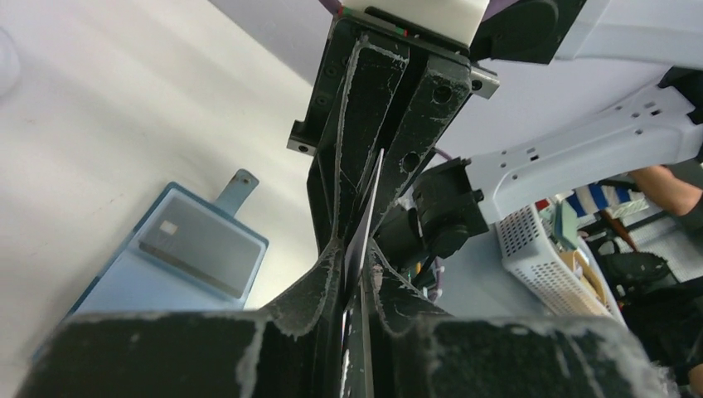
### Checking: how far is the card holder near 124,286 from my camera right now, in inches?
Roughly 9.3 in.

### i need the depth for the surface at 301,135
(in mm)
Roughly 210 mm.

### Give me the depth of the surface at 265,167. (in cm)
Roughly 40.2 cm.

